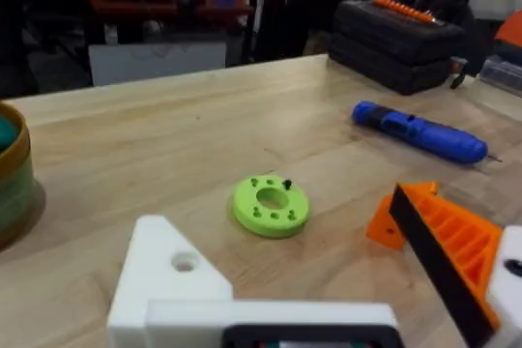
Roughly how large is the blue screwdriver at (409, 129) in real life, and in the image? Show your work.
Actual size ≈ 25.1 cm
Edges: (353, 111), (499, 159)
Size in pixels = √((499 - 353)² + (159 - 111)²) = 154 px
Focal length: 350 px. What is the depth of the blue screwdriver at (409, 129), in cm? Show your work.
Distance = focal length · actual size / size in pixels = 350 · 25.1 / 154 = 57.0 cm
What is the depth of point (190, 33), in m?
1.641
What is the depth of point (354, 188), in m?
0.473
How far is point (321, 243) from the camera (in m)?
0.391
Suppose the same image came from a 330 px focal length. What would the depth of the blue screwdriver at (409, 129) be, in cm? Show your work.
Distance = focal length · actual size / size in pixels = 330 · 25.1 / 154 = 53.8 cm
